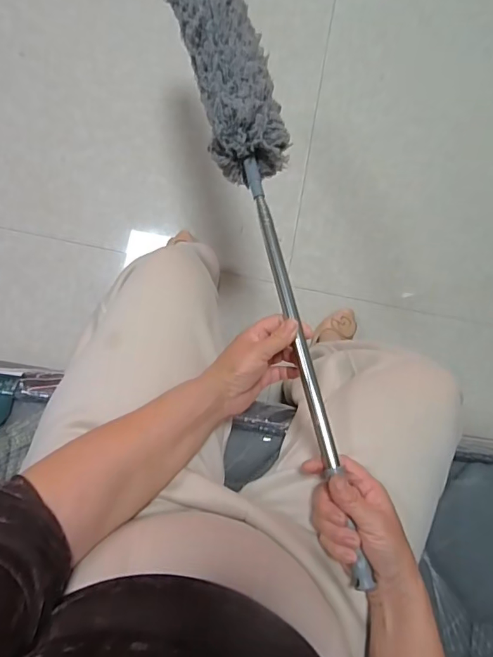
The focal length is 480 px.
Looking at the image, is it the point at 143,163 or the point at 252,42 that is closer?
the point at 252,42

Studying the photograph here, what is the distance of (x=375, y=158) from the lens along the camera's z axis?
3.401 feet

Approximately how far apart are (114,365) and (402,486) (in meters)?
0.31

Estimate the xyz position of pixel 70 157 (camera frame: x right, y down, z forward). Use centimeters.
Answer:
(-34.4, -33.2, 92.7)

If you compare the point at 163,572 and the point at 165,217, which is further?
the point at 165,217

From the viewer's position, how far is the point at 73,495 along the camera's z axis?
35.3 centimetres

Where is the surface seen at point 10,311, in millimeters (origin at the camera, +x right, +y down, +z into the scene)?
(-446, -32, 900)

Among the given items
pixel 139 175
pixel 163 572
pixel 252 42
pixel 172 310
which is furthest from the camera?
pixel 139 175

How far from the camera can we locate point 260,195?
0.54 meters

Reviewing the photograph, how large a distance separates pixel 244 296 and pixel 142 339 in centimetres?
51.9

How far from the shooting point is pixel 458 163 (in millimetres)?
1031

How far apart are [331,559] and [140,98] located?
89.5 centimetres

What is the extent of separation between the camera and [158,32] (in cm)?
96.0

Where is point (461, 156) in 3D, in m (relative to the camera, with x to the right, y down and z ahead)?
(0.461, -0.370, 1.031)

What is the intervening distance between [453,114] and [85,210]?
0.81 m

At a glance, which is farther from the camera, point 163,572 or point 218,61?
point 218,61

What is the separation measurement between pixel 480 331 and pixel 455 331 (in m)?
0.05

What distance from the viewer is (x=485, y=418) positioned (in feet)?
3.28

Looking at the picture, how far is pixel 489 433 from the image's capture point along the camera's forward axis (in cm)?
99.4

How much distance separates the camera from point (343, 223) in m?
1.02

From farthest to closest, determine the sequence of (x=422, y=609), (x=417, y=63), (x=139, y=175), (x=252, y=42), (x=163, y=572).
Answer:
(x=417, y=63) > (x=139, y=175) > (x=252, y=42) > (x=422, y=609) > (x=163, y=572)

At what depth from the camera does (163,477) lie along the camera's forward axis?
1.377 ft

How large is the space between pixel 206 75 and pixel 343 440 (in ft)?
1.44
